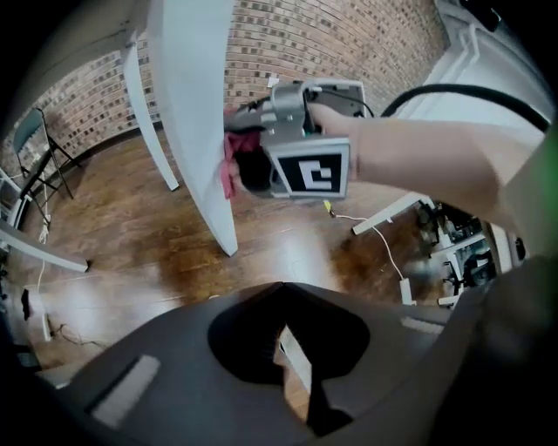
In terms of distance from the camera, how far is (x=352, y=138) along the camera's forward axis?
0.103m

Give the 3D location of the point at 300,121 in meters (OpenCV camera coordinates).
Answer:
(0.017, -0.089, 0.103)

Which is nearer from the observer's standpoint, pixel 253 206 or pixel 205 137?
pixel 205 137

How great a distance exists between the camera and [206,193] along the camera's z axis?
18.3 centimetres

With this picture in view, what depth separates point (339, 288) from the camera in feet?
2.062

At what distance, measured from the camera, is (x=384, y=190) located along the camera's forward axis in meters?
1.181

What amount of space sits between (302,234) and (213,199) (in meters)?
0.567

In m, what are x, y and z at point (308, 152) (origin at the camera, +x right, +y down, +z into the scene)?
(0.020, -0.051, 0.092)

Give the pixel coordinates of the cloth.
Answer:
(227,184)

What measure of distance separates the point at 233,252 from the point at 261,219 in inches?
8.96

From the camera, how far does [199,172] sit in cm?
14.4

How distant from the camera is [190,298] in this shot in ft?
1.459

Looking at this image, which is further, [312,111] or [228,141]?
[228,141]

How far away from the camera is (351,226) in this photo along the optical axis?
83.2 centimetres

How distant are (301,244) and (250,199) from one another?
1.226 feet

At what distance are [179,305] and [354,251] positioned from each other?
38.08 inches

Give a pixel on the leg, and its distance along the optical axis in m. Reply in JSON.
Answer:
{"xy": [196, 114], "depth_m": 0.089}

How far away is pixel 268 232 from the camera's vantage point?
667 mm

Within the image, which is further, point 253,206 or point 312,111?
point 253,206
